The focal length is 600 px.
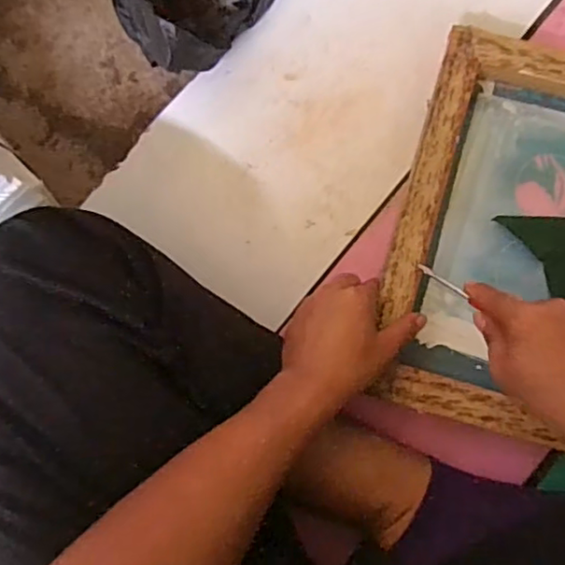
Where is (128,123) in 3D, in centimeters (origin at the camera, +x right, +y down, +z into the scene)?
(-16.8, -17.5, 64.7)

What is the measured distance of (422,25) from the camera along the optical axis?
60.0cm

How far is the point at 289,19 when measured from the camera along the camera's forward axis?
2.000 feet

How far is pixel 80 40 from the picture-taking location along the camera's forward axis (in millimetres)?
651

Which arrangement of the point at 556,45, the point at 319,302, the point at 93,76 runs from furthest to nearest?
1. the point at 93,76
2. the point at 556,45
3. the point at 319,302

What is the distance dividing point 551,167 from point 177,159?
0.379 metres

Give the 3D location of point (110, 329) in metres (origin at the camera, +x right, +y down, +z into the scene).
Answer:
(-0.131, 0.034, 0.470)

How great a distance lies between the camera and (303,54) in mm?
611

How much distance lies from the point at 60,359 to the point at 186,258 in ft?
0.593

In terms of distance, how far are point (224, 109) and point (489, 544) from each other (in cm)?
47.4

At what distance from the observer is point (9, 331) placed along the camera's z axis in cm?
45.9

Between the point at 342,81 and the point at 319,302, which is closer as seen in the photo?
the point at 319,302

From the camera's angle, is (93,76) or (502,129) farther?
(93,76)

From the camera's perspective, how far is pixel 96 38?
2.128 feet

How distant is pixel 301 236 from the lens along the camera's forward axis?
603 mm

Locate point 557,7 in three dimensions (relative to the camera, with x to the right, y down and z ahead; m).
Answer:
(0.285, -0.284, 0.584)

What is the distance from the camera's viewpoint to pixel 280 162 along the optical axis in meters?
0.608

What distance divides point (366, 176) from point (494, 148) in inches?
5.27

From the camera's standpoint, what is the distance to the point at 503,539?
0.530 metres

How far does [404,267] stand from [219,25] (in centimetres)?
30.7

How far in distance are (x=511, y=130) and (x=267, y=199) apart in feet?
0.846

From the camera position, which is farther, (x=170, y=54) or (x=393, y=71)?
(x=393, y=71)

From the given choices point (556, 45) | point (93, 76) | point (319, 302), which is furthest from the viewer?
point (93, 76)
